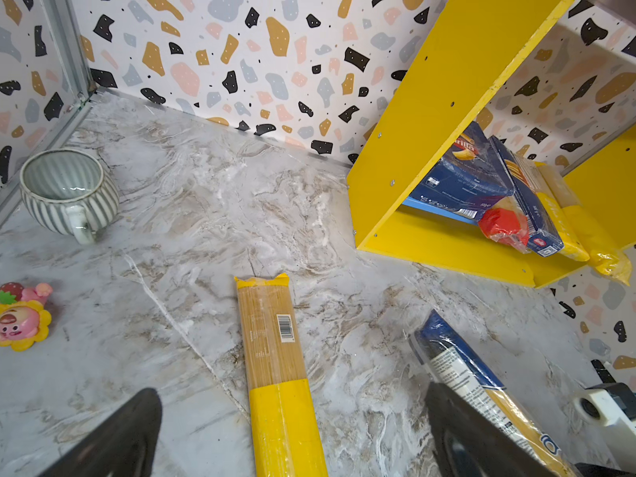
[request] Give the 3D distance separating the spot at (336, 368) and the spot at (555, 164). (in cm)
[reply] Roughly 81.3 centimetres
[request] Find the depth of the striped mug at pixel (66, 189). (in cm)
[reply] Roughly 35.5 centimetres
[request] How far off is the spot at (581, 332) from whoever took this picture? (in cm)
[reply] Roughly 71.8 centimetres
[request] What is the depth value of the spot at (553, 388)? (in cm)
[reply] Roughly 54.6 centimetres
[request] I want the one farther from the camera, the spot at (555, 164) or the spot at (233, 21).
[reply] The spot at (555, 164)
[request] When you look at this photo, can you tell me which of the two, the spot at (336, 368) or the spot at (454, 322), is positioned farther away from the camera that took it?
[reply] The spot at (454, 322)
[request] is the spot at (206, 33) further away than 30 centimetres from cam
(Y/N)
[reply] Y
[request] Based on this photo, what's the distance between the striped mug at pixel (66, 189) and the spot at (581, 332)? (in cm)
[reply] Roughly 111.1 centimetres
